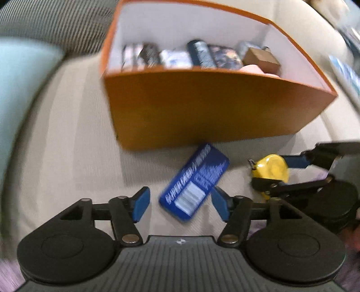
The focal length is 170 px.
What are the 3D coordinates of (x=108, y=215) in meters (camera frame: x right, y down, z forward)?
(-0.043, 0.038, 0.087)

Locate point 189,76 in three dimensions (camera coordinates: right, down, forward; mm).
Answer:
(6, -51, 107)

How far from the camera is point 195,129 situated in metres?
0.18

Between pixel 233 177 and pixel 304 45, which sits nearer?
pixel 233 177

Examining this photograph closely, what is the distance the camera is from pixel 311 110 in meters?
0.18

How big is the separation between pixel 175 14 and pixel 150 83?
0.20 meters

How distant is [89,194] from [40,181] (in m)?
0.07

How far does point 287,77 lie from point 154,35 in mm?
245

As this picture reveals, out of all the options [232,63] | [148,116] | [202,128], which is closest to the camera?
[148,116]

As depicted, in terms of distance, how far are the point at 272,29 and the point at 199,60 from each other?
18.2 centimetres

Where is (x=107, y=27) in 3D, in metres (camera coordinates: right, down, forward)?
(-0.140, -0.235, 0.232)

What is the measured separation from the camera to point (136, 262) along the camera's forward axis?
4.7cm

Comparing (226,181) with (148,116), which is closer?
(148,116)

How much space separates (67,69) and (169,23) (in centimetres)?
19.9

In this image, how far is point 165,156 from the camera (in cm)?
20.4

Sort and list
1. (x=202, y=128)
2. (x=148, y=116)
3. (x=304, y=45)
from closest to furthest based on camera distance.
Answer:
(x=148, y=116) < (x=202, y=128) < (x=304, y=45)

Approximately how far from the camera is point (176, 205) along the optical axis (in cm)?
16.5

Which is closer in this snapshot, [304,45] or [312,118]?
[312,118]

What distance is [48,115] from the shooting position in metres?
0.19

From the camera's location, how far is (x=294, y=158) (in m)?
0.19

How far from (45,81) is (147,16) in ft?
0.67

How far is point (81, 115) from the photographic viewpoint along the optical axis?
20.2cm

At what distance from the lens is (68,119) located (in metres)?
0.20
